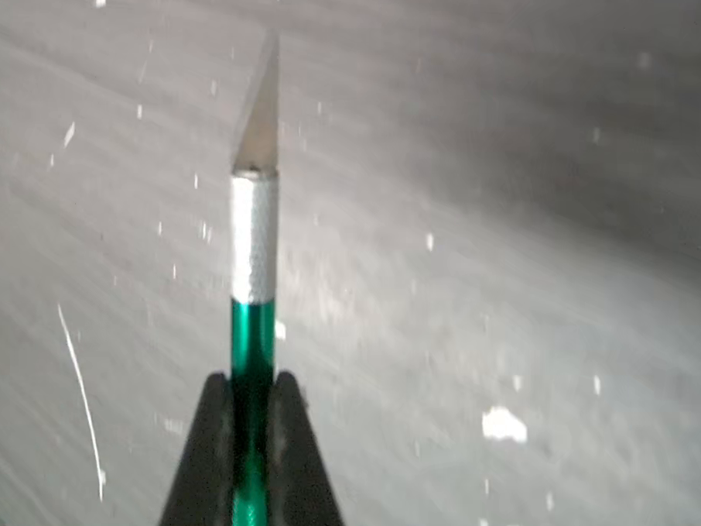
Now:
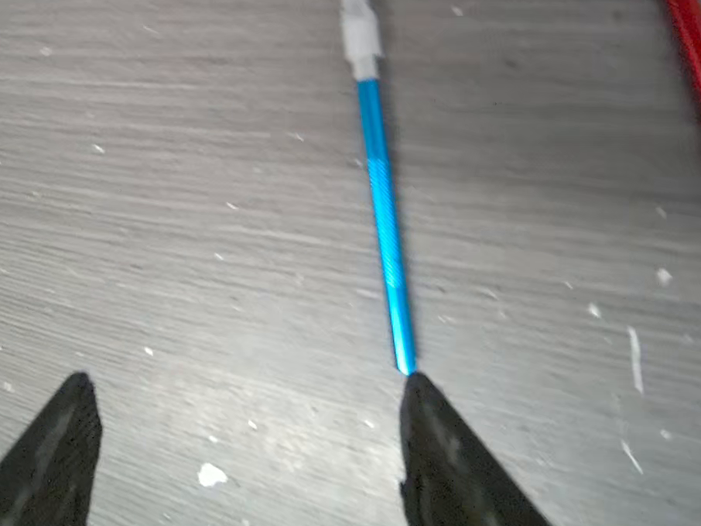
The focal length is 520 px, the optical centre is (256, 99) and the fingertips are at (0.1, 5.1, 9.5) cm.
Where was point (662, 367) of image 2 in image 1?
out of view
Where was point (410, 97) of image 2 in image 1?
out of view
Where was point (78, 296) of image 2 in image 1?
[322, 143]
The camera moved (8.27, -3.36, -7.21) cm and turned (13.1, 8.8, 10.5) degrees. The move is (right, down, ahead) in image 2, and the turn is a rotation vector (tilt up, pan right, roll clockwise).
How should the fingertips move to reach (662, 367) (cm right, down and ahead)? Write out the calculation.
Same point in image 1: out of view, so can't triangulate
Depth by eye ≈ 15.4 cm
Right of the camera ≈ 12.1 cm
Down from the camera ≈ 7.4 cm
From the fingertips = (right, down, depth) − fingertips = (12.1, 7.4, 15.4) − (0.1, 5.1, 9.5) = (12.0, 2.3, 5.9) cm
Would closing now pinch that exact spot? no
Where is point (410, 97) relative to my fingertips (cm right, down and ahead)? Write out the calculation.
Same point in image 1: out of view, so can't triangulate
Depth by eye ≈ 18.6 cm
Right of the camera = (x − centre x) × depth / focal length = (410 − 256) × 18.6 / 520 = 5.5 cm
Down from the camera = (y − centre y) × depth / focal length = (97 − 99) × 18.6 / 520 = -0.1 cm
From the fingertips = (right, down, depth) − fingertips = (5.5, -0.1, 18.6) − (0.1, 5.1, 9.5) = (5.4, -5.2, 9.1) cm
Would closing now pinch that exact spot? no
